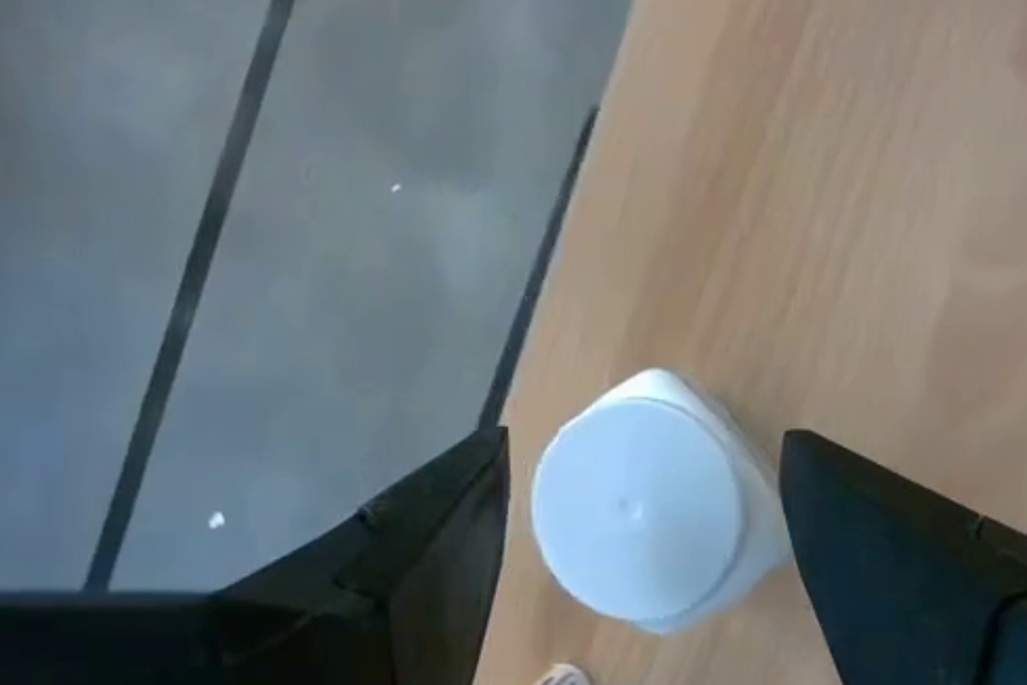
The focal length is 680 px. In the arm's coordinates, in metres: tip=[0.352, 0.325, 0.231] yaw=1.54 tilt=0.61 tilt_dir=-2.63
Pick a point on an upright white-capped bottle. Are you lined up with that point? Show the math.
Upright white-capped bottle: pixel (635, 511)
Spot straight below the gripper: (676, 462)
Error right in the image ≈ -0.008 m
Error up in the image ≈ -0.009 m
Image right, in the arm's axes = (cos(yaw), sin(yaw)) = (cos(1.54), sin(1.54)) = (0.031, 1.000)
Image up, in the arm's axes = (-sin(yaw), cos(yaw)) = (-1.000, 0.031)
Move = error right × image right + error up × image up = -0.008 × (0.031, 1.000) + (-0.009) × (-1.000, 0.031) = (0.009, -0.008) m
New position = tip + move = (0.352, 0.325) + (0.009, -0.008) = (0.361, 0.317) m
Length of the move = √(0.009² + (-0.008)²) = 0.012 m
Lined up (within 0.02 m)? 0.012 < 0.02, so yes
